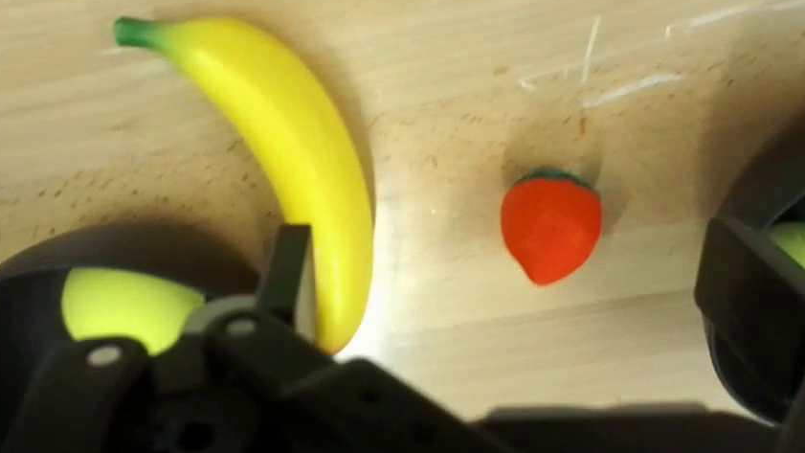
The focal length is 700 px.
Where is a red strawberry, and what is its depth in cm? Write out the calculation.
Location: (548, 209)
Opposite edges: (510, 253), (593, 190)
Span in the image = sqrt((593 - 510)^2 + (253 - 190)^2) = 104 px
Real span ≈ 4.3 cm
Depth = focal length * real span / span in the image = 700 * 4.3 / 104 = 28.9 cm
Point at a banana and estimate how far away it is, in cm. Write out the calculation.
Location: (251, 75)
Opposite edges: (190, 20), (369, 288)
Span in the image = sqrt((369 - 190)^2 + (288 - 20)^2) = 322 px
Real span ≈ 13.0 cm
Depth = focal length * real span / span in the image = 700 * 13.0 / 322 = 28.3 cm
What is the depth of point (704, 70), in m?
0.288
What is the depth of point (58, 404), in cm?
9.1
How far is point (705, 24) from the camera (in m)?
0.278
